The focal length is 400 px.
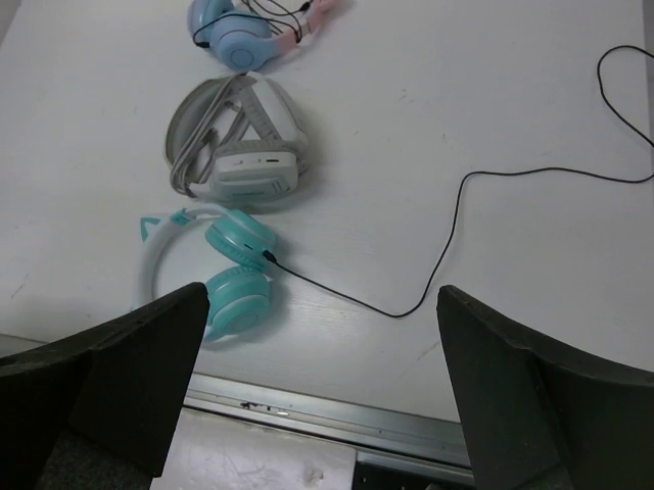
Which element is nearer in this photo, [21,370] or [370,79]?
[21,370]

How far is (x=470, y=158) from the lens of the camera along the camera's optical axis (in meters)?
0.503

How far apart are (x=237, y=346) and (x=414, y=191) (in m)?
0.294

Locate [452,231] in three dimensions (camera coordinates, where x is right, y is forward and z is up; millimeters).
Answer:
(138, 478, 13)

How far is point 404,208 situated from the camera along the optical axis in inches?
19.78

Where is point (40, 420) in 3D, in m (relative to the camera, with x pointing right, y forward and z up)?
(-0.050, 0.067, -0.030)

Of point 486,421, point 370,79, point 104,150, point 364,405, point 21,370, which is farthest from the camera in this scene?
point 104,150

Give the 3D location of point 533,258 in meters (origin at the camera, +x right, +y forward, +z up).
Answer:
(0.224, 0.453, -0.019)

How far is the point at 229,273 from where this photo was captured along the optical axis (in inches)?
17.85

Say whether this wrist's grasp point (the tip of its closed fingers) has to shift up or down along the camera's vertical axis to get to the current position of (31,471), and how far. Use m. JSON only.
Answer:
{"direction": "down", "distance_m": 0.020}

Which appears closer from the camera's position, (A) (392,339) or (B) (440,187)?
(A) (392,339)

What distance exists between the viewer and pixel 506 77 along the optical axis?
52.6cm

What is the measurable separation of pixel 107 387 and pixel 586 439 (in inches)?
3.60

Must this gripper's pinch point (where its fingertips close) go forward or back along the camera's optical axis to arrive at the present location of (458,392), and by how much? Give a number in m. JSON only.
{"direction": "back", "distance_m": 0.024}

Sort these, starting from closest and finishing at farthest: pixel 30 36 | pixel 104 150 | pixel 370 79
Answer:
pixel 370 79 < pixel 104 150 < pixel 30 36

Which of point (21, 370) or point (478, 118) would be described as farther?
point (478, 118)

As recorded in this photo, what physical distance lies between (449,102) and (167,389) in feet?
1.693

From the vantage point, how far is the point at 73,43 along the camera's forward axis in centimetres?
72.9

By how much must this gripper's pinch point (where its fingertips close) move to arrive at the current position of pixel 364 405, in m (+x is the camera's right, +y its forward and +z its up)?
(0.037, 0.297, -0.164)

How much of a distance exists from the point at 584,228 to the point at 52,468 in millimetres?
507

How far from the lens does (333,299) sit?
488mm

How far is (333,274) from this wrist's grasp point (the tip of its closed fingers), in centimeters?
34.9

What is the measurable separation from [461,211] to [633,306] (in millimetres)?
204

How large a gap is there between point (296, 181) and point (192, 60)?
1.073 ft

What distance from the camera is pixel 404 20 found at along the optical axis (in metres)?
0.587

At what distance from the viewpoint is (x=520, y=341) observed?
0.298 feet

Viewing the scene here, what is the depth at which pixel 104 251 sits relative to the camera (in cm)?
58.0
